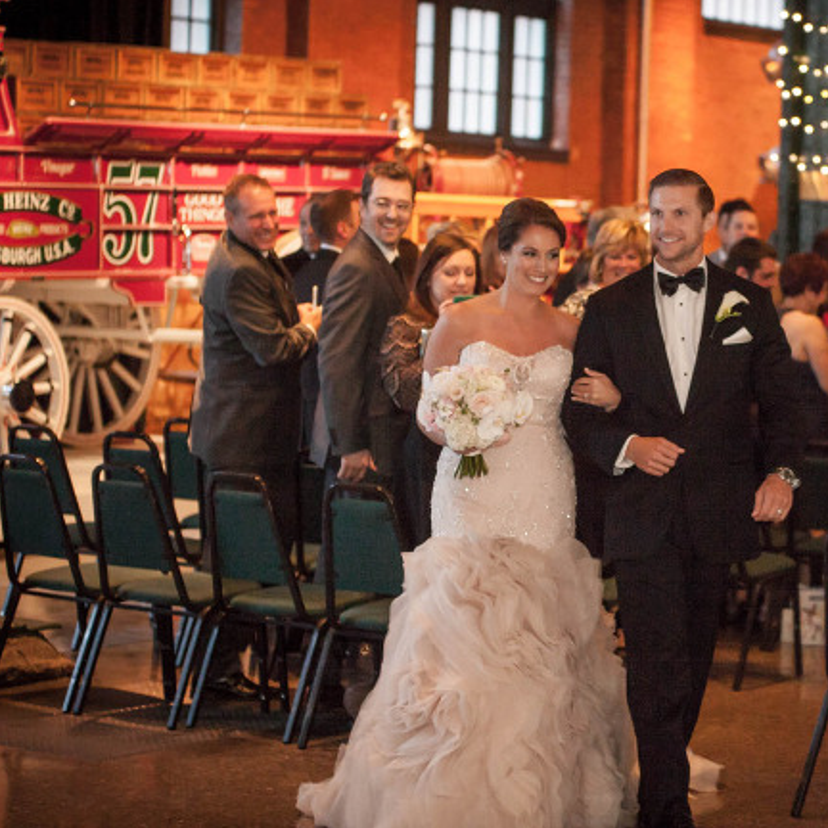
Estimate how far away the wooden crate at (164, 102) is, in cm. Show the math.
Endpoints: (146, 100), (185, 100)
Physical size ≈ 27.9 cm
Size in pixels = 185 − 146 = 39 px
Focal length ≈ 1900 px
Distance = focal length × physical size ÷ size in pixels = 1900 × 27.9 ÷ 39 = 1359.2 cm
